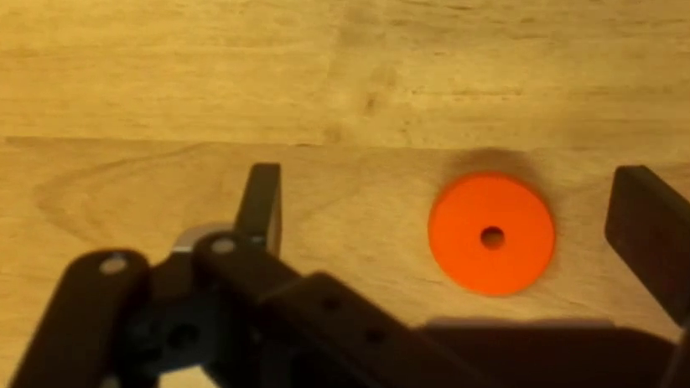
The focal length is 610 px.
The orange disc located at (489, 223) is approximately 3.7 cm in width.
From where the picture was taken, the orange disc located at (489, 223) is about 18.0 cm away.
